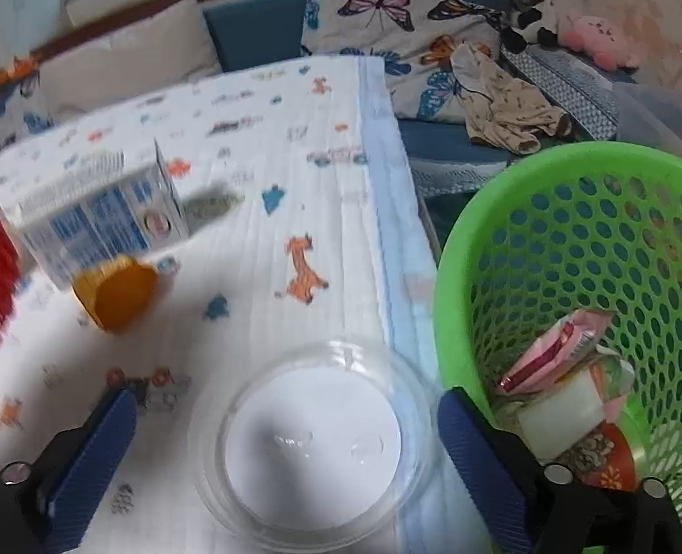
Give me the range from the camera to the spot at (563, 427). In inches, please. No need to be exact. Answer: 11
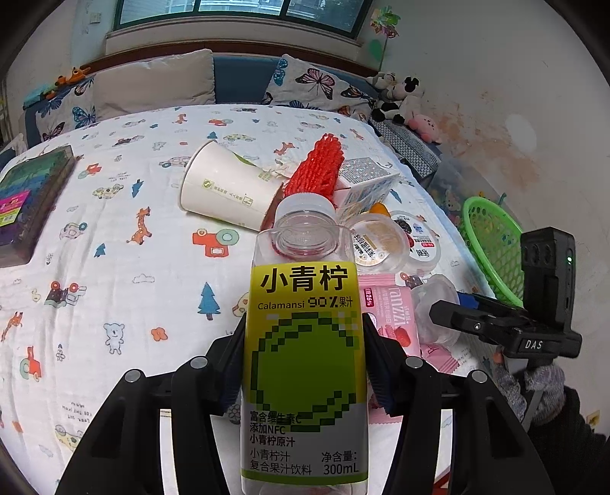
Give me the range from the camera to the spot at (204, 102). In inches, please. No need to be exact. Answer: 32
